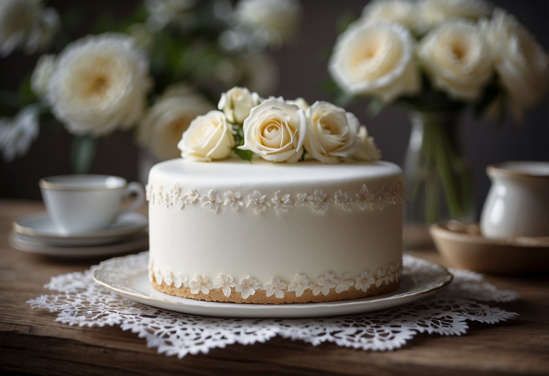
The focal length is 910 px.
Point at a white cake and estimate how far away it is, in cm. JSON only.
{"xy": [274, 231], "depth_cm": 72.7}
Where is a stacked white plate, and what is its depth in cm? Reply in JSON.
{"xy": [79, 242], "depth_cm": 95.1}
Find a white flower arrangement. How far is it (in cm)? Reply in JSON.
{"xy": [276, 133], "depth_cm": 75.4}
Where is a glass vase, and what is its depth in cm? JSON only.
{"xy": [436, 171], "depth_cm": 106.4}
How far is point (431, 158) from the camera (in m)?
1.064
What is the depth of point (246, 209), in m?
0.726
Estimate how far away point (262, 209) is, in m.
0.723
